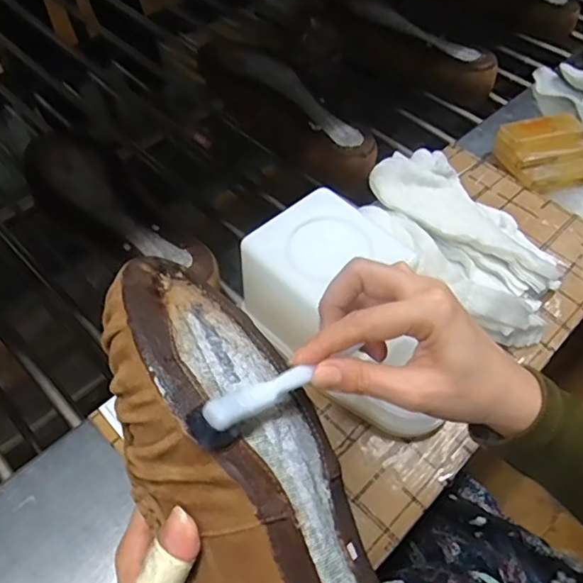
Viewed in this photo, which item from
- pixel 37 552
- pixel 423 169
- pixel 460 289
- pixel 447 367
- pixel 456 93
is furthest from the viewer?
pixel 456 93

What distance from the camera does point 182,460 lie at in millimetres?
250

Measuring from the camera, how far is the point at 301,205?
449mm

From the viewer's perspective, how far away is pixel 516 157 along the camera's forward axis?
0.622 m

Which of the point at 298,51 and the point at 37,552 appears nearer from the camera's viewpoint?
the point at 37,552

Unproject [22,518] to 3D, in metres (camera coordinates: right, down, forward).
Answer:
(-0.195, 0.165, 0.405)

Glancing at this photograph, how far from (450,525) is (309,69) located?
665mm

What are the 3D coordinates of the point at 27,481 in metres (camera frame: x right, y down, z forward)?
(-0.200, 0.144, 0.422)

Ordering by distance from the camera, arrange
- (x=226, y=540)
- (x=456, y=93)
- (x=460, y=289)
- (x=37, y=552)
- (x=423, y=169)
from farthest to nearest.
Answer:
(x=456, y=93)
(x=423, y=169)
(x=460, y=289)
(x=37, y=552)
(x=226, y=540)

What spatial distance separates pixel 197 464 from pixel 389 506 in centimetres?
21.5

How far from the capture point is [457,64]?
760 mm

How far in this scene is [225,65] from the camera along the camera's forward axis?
71.9 centimetres

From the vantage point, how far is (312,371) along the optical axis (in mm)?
288

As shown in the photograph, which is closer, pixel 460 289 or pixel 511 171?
pixel 460 289

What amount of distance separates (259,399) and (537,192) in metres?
0.491

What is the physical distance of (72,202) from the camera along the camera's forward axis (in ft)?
1.881

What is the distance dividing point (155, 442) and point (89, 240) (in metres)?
0.347

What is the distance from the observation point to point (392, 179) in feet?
1.777

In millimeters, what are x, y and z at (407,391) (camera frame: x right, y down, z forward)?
(59, 51, 282)

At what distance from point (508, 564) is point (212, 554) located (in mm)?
327

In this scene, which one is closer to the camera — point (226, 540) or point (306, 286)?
point (226, 540)

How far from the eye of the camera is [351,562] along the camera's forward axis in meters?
0.274

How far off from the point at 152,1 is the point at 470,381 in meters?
1.020
